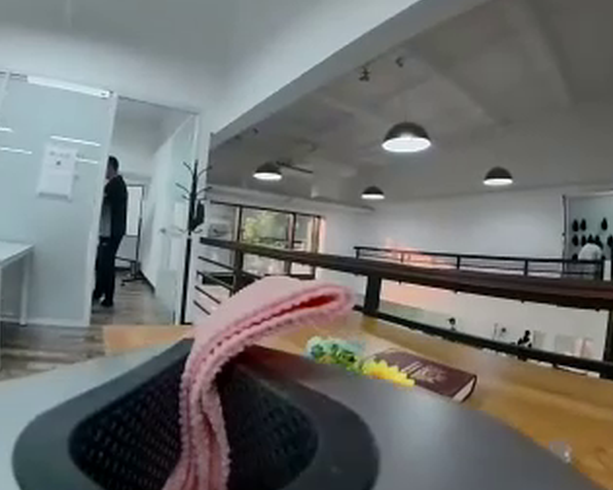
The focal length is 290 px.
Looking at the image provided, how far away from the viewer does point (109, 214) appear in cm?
258.6

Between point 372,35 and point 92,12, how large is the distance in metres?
2.657

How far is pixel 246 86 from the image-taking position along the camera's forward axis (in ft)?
7.672

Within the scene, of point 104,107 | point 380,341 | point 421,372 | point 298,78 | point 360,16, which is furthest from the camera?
point 104,107

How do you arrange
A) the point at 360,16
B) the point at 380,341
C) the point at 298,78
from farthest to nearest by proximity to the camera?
the point at 298,78 > the point at 360,16 > the point at 380,341

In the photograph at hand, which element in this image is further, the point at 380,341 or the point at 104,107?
the point at 104,107

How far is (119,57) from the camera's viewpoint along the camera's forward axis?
2.068 m

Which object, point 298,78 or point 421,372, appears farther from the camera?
point 298,78

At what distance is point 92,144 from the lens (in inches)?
81.64

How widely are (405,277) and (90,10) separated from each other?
11.127 ft

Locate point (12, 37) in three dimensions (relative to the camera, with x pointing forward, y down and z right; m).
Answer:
(1.358, -1.883, -2.546)

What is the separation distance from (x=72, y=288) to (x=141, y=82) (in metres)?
2.132

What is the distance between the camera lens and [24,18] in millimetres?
1372

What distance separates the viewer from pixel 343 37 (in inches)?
56.37

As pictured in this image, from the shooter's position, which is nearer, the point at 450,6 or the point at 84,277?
the point at 450,6

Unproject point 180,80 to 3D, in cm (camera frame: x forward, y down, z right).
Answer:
(249.2, -167.7, -120.7)

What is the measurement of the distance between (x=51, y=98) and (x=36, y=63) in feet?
1.299

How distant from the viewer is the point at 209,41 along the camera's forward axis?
2.598 meters

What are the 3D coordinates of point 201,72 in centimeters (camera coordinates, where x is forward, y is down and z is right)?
(261.6, -181.4, -101.7)

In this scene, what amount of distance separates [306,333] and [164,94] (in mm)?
2650

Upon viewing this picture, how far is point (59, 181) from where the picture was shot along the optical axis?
75.61 inches

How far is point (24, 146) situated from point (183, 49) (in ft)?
6.249

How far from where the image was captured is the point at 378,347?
0.915 metres
